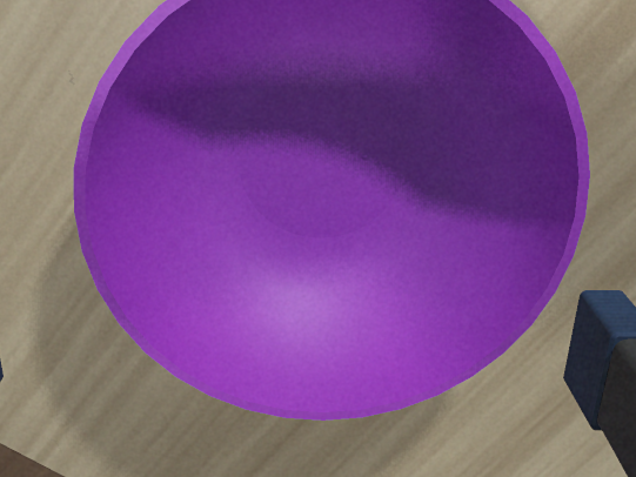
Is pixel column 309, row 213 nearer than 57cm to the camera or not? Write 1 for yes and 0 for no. 1
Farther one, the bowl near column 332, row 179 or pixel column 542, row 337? pixel column 542, row 337
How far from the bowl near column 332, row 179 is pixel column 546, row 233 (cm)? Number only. 6.8
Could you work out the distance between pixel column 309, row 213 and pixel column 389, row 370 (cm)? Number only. 5.7
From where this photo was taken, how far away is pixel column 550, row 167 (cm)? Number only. 20.5
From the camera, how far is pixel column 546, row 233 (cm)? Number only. 21.1
